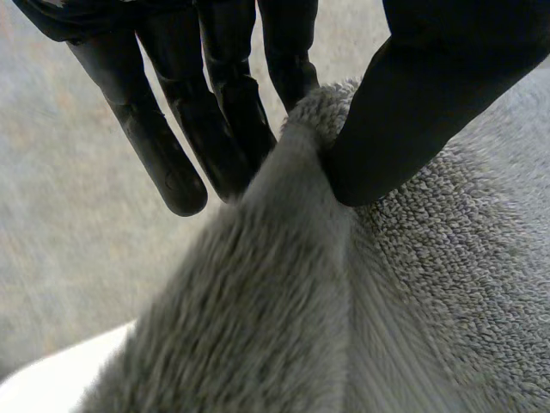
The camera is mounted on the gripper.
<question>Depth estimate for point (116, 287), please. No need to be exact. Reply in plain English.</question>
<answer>Roughly 67 centimetres from the viewpoint.</answer>
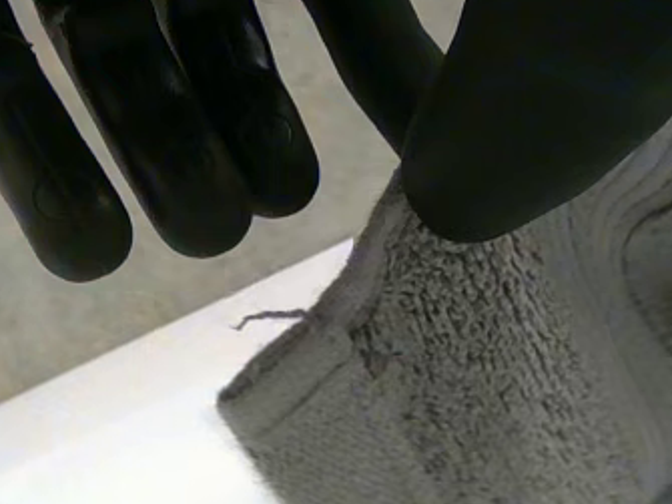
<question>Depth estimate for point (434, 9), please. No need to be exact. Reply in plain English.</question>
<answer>Roughly 68 centimetres from the viewpoint.</answer>
